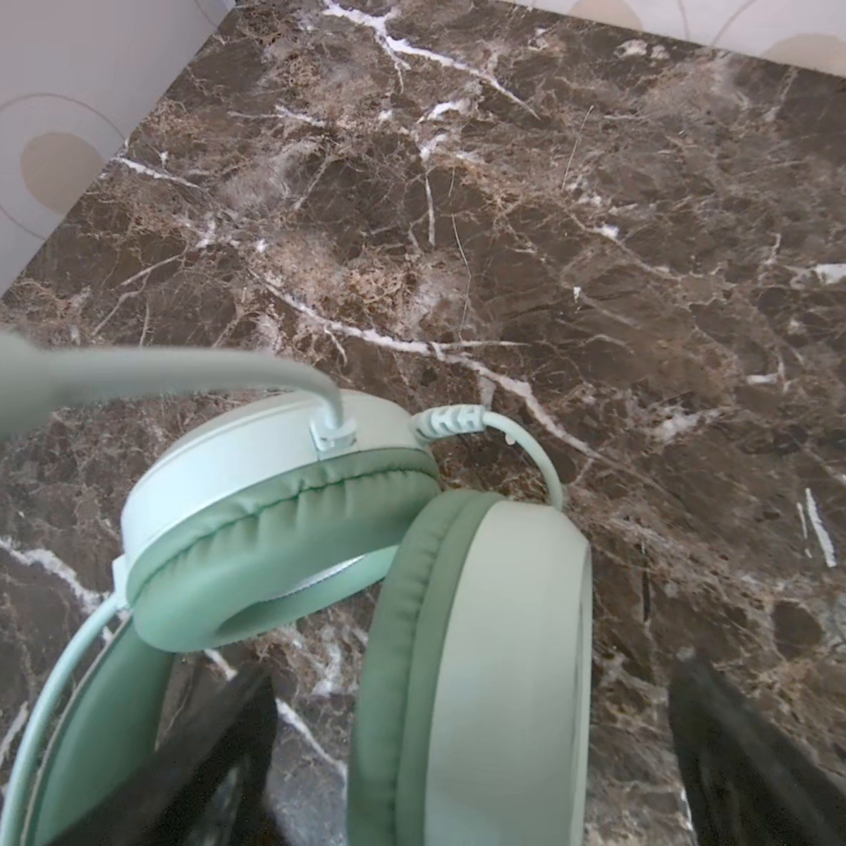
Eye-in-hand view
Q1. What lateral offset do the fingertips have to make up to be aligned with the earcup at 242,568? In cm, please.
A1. Left by 6 centimetres.

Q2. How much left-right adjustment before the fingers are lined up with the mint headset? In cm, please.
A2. Left by 5 centimetres.

